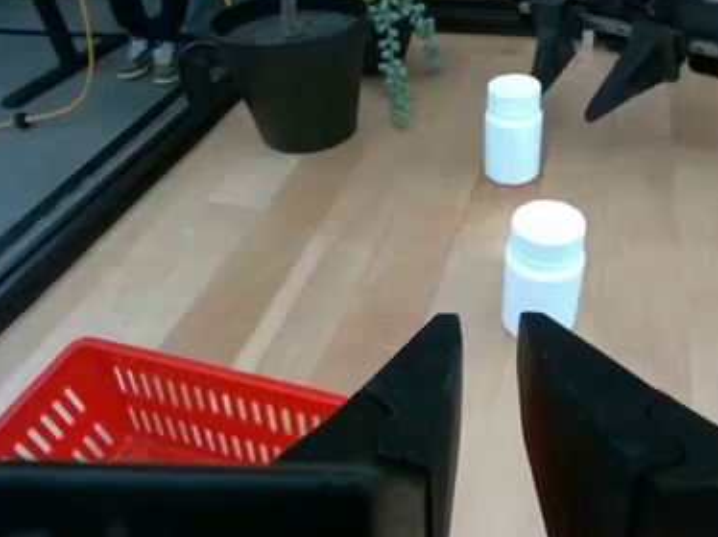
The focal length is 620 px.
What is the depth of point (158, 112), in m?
2.339
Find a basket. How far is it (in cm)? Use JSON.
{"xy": [125, 403], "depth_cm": 28.1}
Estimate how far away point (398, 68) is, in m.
0.549
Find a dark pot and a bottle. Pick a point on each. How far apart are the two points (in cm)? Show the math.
Dark pot: at (296, 75), depth ≈ 43.8 cm
Bottle: at (513, 91), depth ≈ 40.7 cm
Gap across the image ≈ 14.9 cm
Depth gap = 43.8 − 40.7 = 3.1 cm
Distance = √(gap across the image² + depth gap²) = √(14.9² + 3.1²) = 15.2 cm
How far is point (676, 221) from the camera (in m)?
0.402
